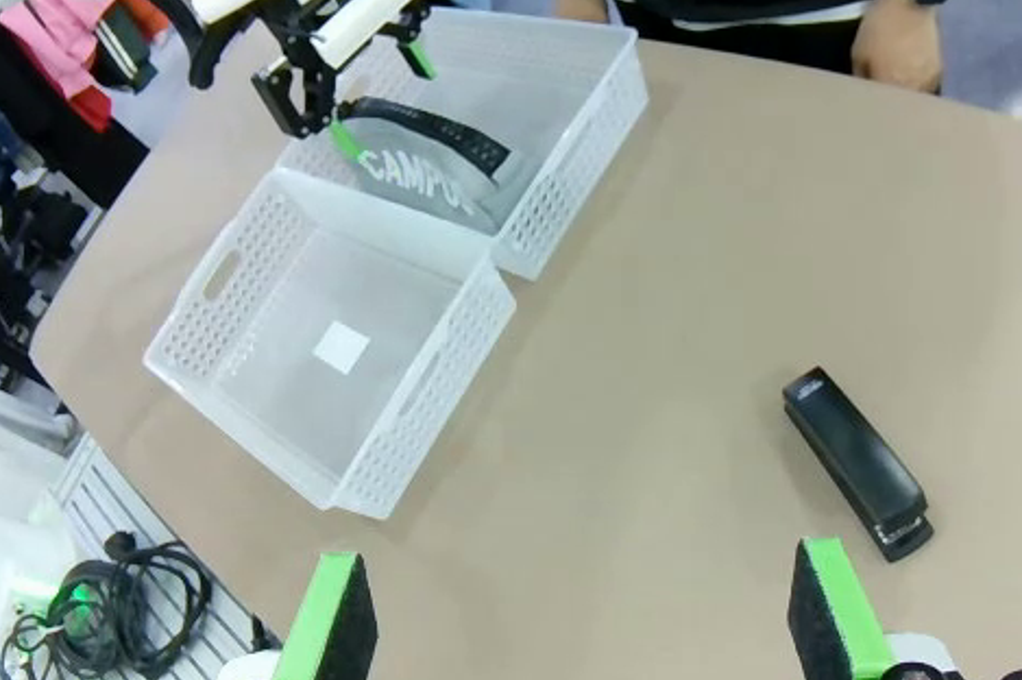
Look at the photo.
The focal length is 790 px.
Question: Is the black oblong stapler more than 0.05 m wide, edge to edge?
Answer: no

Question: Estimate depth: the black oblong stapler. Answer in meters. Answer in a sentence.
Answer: From the look of it, the black oblong stapler is 0.384 m from the camera.

